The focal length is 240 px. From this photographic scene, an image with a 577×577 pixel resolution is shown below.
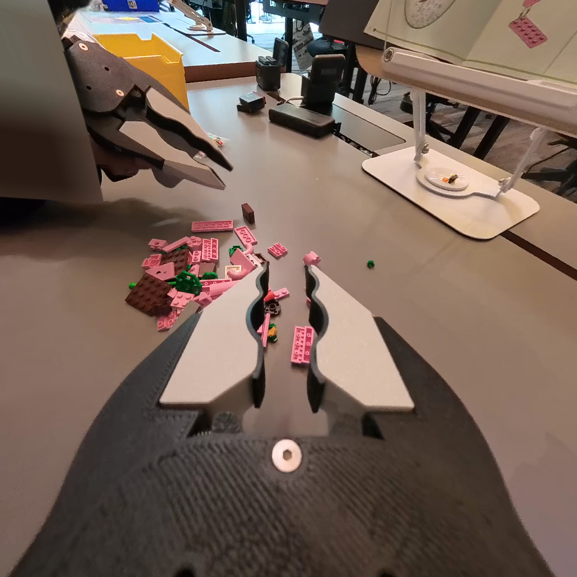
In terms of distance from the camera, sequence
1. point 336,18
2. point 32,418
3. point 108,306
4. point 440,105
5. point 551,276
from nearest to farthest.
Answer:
point 32,418
point 108,306
point 551,276
point 336,18
point 440,105

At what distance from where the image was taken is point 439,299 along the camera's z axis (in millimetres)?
243

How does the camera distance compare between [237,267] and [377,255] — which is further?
[377,255]

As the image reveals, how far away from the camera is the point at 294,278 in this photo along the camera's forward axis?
0.829 ft

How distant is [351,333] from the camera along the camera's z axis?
8.6 cm

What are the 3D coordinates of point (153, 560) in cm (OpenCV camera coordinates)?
(-2.1, 4.2, 3.8)

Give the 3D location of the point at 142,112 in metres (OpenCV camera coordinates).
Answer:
(-0.151, -0.182, 0.250)

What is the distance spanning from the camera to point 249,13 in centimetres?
414.7

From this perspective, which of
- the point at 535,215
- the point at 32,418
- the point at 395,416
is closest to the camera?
the point at 395,416

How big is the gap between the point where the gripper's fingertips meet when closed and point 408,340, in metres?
0.137

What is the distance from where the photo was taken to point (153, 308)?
0.680 feet

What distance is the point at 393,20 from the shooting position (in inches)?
10.74

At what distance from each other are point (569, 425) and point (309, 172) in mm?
393

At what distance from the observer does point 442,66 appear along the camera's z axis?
0.777 feet

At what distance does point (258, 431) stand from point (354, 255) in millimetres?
199

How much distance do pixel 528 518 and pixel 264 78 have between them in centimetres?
83.5

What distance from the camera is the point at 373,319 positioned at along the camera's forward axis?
0.092 m

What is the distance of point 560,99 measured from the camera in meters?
0.193

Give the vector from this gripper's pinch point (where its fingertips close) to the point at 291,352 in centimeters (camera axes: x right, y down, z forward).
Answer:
(0.2, 6.8, 5.0)

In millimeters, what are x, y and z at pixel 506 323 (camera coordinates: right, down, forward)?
(206, 33, 229)

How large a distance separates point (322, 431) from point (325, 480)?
138 mm

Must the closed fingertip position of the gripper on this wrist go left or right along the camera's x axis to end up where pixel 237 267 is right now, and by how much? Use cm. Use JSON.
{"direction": "left", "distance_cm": 5.3}

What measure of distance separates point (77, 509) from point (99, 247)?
29.1 cm

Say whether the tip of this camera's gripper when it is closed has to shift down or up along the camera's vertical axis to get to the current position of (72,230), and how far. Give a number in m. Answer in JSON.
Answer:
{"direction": "up", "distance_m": 0.053}

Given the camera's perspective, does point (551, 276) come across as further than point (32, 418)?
Yes

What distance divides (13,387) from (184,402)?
0.212m

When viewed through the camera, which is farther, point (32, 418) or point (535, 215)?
point (535, 215)
